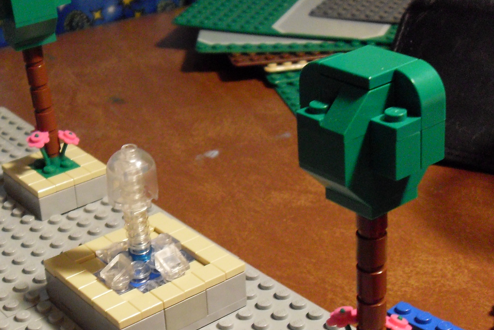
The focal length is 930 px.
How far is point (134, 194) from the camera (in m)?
0.289
